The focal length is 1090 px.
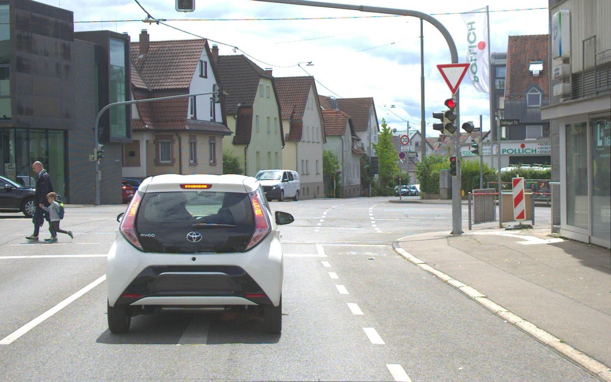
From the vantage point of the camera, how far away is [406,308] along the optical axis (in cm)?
1251

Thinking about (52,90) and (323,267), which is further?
(52,90)

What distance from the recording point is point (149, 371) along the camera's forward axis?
835 cm

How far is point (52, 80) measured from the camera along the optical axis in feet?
178

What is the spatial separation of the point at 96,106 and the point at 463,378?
53.1 meters

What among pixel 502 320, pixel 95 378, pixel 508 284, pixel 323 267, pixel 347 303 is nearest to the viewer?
pixel 95 378

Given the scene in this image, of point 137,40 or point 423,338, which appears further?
point 137,40

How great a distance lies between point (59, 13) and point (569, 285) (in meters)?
44.2

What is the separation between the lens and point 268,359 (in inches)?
353

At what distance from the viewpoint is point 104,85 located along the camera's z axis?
6092 centimetres

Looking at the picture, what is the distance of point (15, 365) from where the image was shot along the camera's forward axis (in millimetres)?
8543

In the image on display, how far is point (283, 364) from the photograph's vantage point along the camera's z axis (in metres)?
8.78

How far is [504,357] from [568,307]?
10.7 feet

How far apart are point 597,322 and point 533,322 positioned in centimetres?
68

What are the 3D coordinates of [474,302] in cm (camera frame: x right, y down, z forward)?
(208, 139, 1328)

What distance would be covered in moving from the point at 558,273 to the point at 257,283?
295 inches

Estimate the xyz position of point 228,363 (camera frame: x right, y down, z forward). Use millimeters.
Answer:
(-597, 1401, 8726)

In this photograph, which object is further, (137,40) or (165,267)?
(137,40)

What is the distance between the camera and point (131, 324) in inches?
386

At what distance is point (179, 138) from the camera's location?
71918mm

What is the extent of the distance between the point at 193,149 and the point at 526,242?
5164 centimetres

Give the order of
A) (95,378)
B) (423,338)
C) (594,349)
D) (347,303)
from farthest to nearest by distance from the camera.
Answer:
1. (347,303)
2. (423,338)
3. (594,349)
4. (95,378)

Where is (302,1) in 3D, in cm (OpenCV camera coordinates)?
(-3, -430, 2547)
